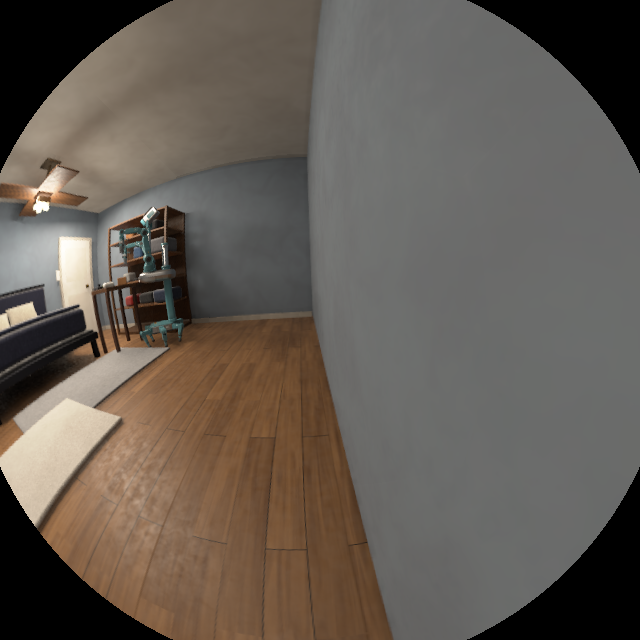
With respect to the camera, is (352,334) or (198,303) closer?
(352,334)

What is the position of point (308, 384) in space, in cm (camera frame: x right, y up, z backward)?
(-7.9, -44.3, -141.2)

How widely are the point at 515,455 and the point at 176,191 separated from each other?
4.423 m

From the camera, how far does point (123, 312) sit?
220.5cm

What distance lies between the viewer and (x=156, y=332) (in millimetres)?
2093

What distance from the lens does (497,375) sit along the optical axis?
0.115 meters

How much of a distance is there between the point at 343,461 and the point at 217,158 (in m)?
3.910

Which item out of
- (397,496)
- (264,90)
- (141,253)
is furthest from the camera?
(141,253)

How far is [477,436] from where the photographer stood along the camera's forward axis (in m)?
0.126

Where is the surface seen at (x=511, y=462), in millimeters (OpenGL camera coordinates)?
(137, -102, -82)

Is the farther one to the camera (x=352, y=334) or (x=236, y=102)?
(x=236, y=102)

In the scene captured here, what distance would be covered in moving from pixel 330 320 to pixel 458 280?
3.215 feet

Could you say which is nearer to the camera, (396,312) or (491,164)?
(491,164)

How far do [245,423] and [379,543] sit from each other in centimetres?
89.4

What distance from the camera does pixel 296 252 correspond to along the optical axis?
3.167 metres

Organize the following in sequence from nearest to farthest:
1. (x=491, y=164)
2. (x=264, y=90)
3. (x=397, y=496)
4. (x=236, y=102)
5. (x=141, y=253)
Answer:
1. (x=491, y=164)
2. (x=397, y=496)
3. (x=264, y=90)
4. (x=236, y=102)
5. (x=141, y=253)

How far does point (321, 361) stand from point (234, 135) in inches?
117.99

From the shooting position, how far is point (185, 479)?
585mm

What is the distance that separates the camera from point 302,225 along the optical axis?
306.9 cm

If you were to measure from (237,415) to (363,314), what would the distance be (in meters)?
0.987

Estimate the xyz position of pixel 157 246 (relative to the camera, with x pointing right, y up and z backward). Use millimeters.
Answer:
(-2446, 1106, -2404)

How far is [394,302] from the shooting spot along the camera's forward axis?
1.017ft

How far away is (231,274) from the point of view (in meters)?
3.155
